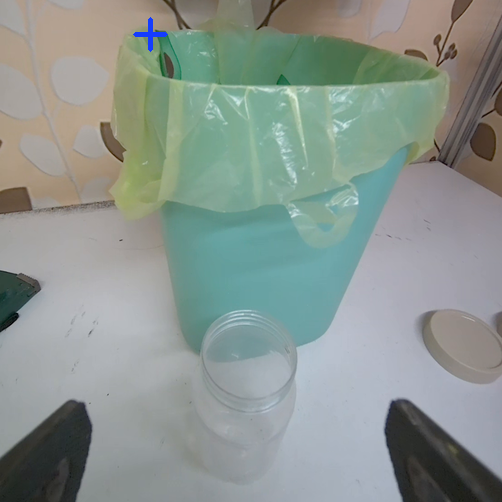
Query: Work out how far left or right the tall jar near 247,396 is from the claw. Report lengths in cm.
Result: Right by 0.6 centimetres
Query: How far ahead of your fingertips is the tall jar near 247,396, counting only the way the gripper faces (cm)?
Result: 5.9 centimetres
